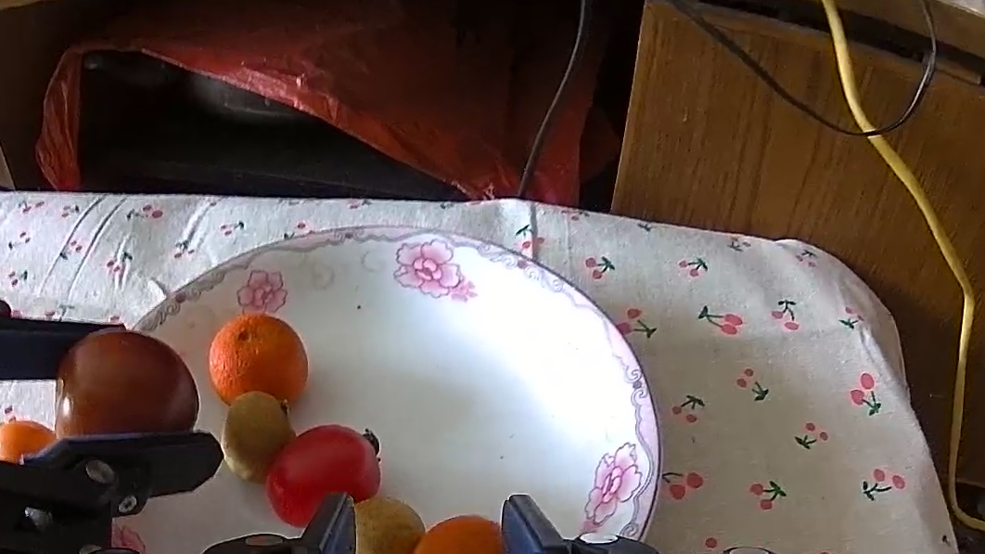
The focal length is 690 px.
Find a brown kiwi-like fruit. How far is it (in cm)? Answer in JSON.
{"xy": [256, 434], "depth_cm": 20.5}
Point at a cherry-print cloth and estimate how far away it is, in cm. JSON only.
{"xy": [783, 358], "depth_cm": 24.4}
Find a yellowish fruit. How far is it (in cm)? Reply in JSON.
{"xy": [386, 550], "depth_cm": 18.3}
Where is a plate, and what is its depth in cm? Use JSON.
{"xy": [505, 358], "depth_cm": 24.2}
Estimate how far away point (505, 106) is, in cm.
42.1
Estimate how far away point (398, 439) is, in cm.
22.8
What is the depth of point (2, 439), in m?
0.20
